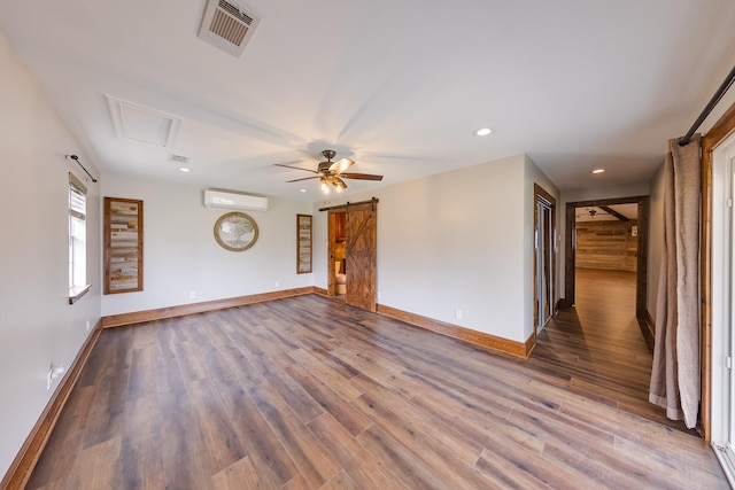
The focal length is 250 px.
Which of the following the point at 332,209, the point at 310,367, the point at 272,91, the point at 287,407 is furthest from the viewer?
the point at 332,209

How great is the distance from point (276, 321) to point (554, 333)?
4303 mm

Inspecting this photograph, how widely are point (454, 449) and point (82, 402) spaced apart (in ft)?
9.85

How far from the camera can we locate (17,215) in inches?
57.6

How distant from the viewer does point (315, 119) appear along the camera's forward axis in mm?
2105

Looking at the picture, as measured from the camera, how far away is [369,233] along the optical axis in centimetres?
489

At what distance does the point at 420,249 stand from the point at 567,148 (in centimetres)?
216

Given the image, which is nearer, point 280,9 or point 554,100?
point 280,9

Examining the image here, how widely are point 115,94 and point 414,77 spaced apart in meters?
2.11

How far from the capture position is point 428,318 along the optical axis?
3855 mm

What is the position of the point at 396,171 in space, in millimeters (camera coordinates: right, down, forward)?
(430, -1080, 3654)

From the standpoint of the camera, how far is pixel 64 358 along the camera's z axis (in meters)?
2.25

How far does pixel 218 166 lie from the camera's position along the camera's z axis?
3.47m

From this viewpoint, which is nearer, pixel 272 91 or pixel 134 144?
pixel 272 91

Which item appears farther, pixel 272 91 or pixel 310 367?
pixel 310 367

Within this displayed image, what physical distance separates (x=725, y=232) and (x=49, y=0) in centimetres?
386

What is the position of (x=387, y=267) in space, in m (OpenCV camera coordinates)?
(0.37, 0.42, 4.54)

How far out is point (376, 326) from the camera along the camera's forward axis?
398 cm

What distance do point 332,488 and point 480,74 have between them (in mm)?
2574

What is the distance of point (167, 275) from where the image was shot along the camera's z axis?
439 centimetres

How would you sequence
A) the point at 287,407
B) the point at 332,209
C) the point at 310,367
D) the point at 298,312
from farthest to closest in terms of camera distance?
the point at 332,209 → the point at 298,312 → the point at 310,367 → the point at 287,407

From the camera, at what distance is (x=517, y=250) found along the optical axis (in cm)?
295

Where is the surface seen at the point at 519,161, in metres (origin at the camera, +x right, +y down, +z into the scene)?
(1.78, -0.98, 2.91)
